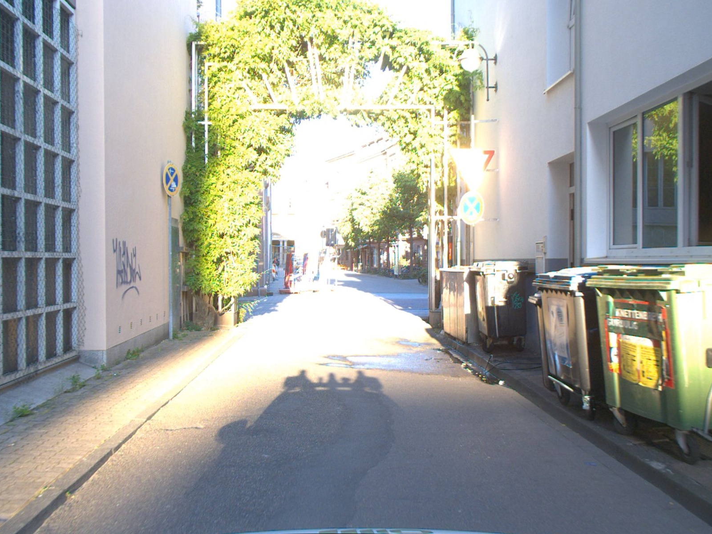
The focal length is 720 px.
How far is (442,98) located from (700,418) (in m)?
11.5

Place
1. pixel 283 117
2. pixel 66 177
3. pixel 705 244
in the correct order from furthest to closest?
pixel 283 117 > pixel 66 177 > pixel 705 244

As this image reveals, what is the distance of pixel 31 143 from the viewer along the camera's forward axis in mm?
7730

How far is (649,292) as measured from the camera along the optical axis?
5.47 m

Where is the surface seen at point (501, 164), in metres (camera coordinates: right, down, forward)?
(2.71, -1.82, 13.48)

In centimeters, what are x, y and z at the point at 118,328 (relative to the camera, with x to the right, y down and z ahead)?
(-328, 82, 987)

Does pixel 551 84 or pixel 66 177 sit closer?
pixel 66 177

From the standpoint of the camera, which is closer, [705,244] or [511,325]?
[705,244]

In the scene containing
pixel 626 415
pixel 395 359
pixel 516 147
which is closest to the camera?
pixel 626 415

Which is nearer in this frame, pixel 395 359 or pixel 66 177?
pixel 66 177

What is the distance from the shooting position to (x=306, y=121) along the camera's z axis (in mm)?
16468

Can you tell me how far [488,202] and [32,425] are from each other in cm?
896

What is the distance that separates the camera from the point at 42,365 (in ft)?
26.1

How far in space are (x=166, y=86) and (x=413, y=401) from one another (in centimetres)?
818

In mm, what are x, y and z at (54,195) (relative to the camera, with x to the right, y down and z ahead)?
(-3751, -850, 8859)

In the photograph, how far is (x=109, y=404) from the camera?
23.8ft

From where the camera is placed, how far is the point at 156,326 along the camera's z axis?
12255 mm

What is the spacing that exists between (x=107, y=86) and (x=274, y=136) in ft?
20.5

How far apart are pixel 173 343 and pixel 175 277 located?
1.93 m

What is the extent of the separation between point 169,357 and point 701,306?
7829mm

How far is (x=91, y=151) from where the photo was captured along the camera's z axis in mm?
9310

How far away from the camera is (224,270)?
51.5 feet

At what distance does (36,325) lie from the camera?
8044mm
